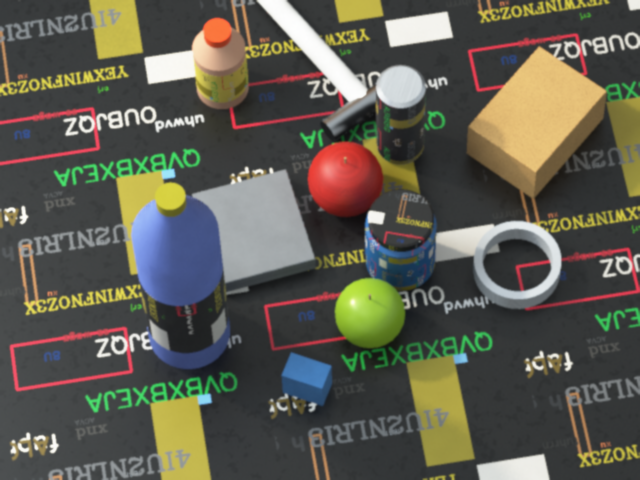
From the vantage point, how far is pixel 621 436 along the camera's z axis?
2994 mm

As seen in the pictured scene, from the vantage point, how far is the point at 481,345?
9.993ft

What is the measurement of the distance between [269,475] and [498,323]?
301mm

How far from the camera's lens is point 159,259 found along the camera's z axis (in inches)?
111.32

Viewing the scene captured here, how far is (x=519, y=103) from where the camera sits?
10.202 ft

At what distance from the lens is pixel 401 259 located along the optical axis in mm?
3004

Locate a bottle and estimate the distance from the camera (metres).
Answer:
[181, 278], 2.847 metres

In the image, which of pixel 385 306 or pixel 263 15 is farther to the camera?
pixel 263 15

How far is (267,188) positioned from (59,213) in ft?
0.760

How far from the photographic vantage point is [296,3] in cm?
324.7

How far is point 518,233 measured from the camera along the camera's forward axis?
10.144 feet

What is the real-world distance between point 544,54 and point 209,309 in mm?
499

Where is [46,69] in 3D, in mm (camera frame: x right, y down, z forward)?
(-309, -193, 3213)

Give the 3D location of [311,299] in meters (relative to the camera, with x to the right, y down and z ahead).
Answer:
(-0.009, 0.064, 3.075)

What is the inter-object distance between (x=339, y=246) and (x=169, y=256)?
32.9 centimetres

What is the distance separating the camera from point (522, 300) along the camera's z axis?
3.047 metres

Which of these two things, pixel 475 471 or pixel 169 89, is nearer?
pixel 475 471

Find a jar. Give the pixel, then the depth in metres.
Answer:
(401, 239), 2.987 metres
